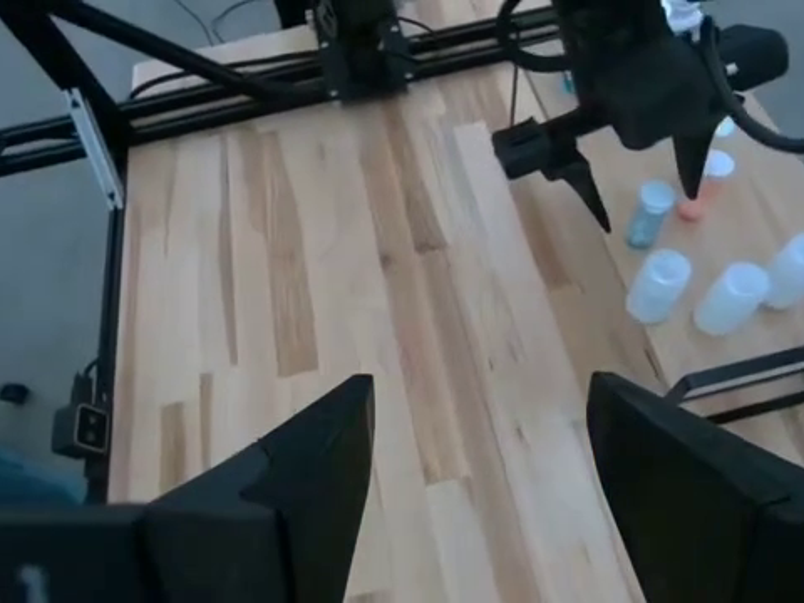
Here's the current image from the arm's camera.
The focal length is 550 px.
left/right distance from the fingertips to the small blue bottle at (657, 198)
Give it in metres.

0.159m to the right.

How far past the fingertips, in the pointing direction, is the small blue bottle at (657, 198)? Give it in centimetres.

Around 31.8cm.

